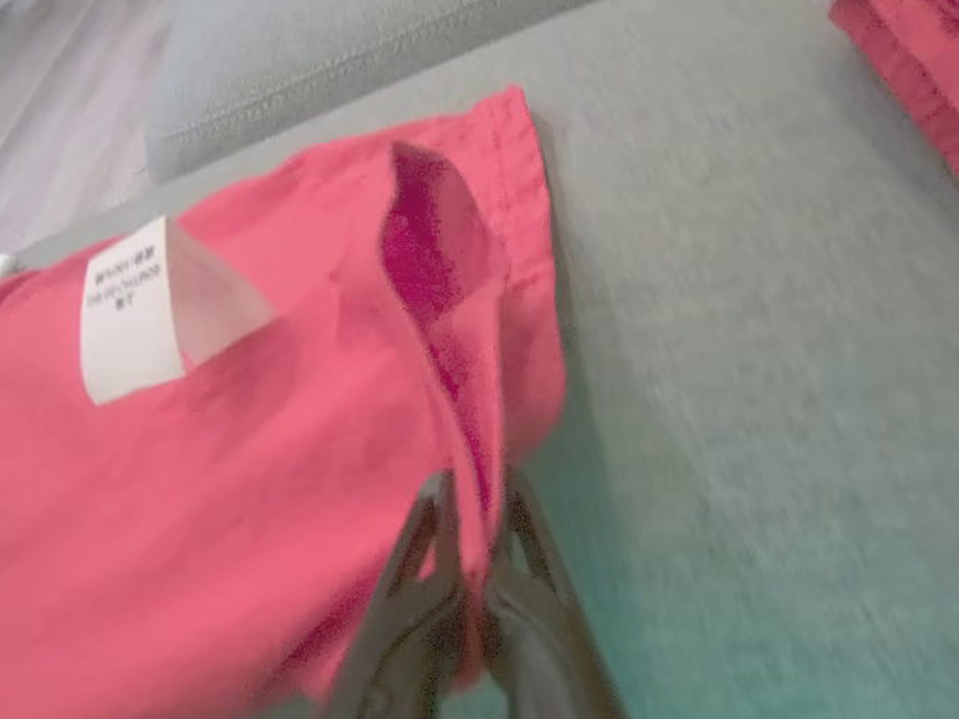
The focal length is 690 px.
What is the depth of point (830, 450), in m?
0.14
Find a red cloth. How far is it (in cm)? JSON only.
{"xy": [49, 576], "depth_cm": 16.8}
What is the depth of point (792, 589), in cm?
12.9
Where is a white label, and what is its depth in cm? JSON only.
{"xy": [131, 359], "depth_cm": 13.3}
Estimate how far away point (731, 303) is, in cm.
16.7
